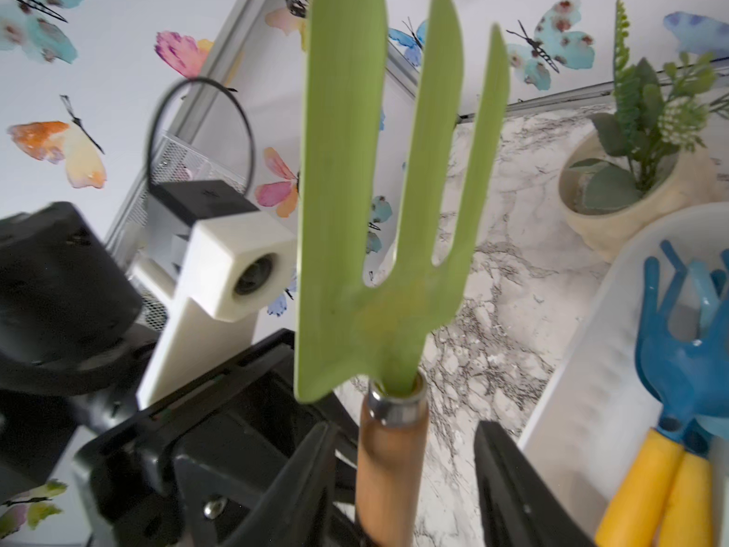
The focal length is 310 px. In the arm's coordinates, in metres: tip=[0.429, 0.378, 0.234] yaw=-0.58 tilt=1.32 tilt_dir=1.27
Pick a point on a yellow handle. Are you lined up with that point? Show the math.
Yellow handle: pixel (630, 522)
Going straight down, the gripper lands at: (628, 509)
Gap right in the picture ~ -0.002 m
Gap up in the picture ~ -0.006 m
Picture right, in the arm's axes = (cos(yaw), sin(yaw)) = (cos(-0.58), sin(-0.58)) = (0.836, -0.548)
Picture up, in the arm's axes = (-sin(yaw), cos(yaw)) = (0.548, 0.836)
Move = gap right * picture right + gap up * picture up = -0.002 * (0.836, -0.548) + (-0.006) * (0.548, 0.836) = (-0.005, -0.004) m
New position = tip + move = (0.429, 0.378) + (-0.005, -0.004) = (0.424, 0.374) m
Length of the move = sqrt((-0.005)**2 + (-0.004)**2) = 0.006 m
Lined up (within 0.02 m)? 0.006 < 0.02, so yes
